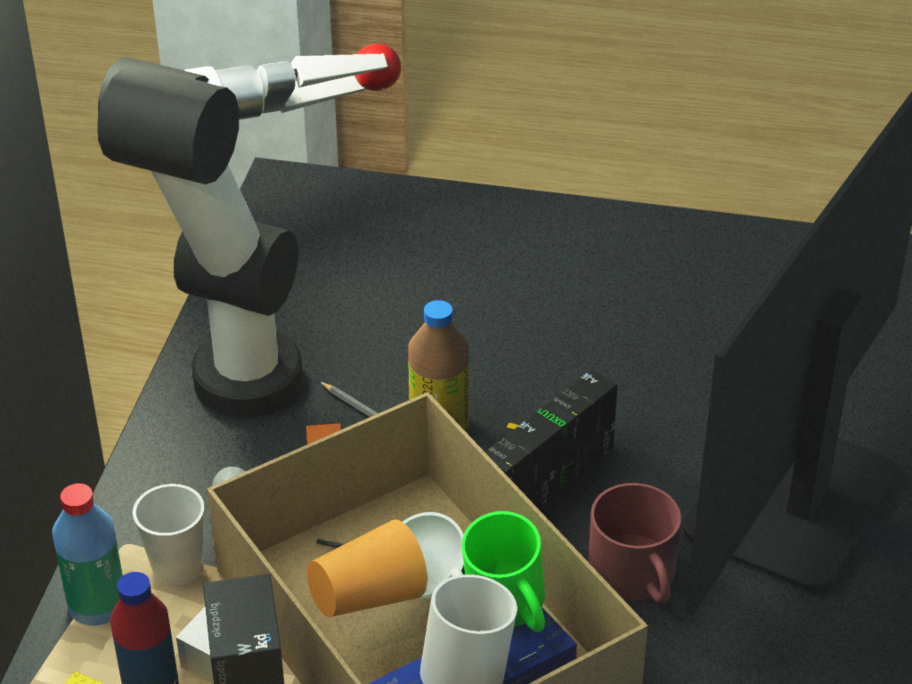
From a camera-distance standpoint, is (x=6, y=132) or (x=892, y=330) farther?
(x=6, y=132)

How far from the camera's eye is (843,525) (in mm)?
1989

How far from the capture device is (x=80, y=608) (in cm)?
188.3

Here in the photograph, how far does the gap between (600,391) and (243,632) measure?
53.0cm

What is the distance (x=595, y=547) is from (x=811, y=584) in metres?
0.227

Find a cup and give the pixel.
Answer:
(171, 532)

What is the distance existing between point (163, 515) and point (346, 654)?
0.244 m

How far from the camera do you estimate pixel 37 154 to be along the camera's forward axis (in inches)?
100.51

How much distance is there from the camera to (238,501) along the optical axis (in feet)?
6.252

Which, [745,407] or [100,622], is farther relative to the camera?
[100,622]

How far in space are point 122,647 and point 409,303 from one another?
67.0 cm

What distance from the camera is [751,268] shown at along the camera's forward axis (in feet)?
7.646

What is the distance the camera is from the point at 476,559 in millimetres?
1819

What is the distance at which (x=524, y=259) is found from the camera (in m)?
2.345

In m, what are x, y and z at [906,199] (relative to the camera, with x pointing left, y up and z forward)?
(-0.477, 0.151, 1.999)

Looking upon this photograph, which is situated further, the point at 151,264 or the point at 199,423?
the point at 151,264

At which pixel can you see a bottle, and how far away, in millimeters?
(86,557), 1832 millimeters

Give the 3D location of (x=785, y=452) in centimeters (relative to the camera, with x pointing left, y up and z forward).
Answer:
(-33.4, -11.2, 191.1)

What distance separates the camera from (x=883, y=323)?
2.116 meters
